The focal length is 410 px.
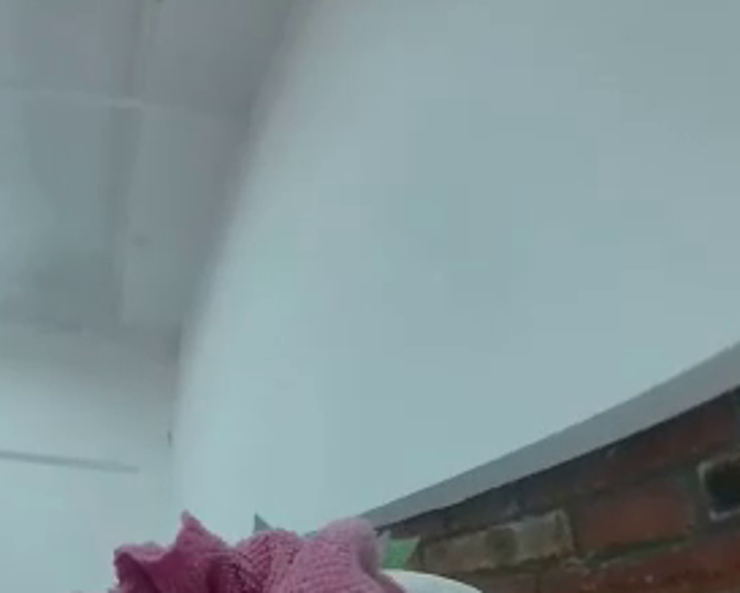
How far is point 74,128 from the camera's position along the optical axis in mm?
1603

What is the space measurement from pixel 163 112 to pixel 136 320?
151.9 cm

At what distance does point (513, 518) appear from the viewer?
1.409 feet

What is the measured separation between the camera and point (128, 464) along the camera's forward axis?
2102 mm

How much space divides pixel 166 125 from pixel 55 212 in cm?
80.1

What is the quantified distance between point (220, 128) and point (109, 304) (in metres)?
1.457

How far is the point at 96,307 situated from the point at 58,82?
151.4 centimetres

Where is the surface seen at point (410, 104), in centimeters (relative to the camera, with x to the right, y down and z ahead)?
(6.2, -26.9, 59.9)

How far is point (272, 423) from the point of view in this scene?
773 millimetres

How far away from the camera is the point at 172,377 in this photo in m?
2.639

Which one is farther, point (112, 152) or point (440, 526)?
point (112, 152)

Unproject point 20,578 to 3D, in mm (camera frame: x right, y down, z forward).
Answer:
(-1902, 1433, 1337)

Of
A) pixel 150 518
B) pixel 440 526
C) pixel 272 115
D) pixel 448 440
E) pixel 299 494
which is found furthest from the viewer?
pixel 150 518

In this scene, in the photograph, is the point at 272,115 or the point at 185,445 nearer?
the point at 272,115

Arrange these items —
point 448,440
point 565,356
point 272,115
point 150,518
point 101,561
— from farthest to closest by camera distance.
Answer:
point 150,518
point 101,561
point 272,115
point 448,440
point 565,356

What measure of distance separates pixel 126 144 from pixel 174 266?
31.41 inches

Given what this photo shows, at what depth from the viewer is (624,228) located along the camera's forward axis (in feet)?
0.949

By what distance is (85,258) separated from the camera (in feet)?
6.978

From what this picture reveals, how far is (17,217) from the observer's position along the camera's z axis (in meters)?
1.793

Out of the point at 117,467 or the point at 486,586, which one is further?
the point at 117,467

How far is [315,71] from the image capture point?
1038mm

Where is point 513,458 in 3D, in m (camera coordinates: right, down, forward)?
(0.124, 0.126, 0.324)

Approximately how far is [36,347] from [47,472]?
0.926 m
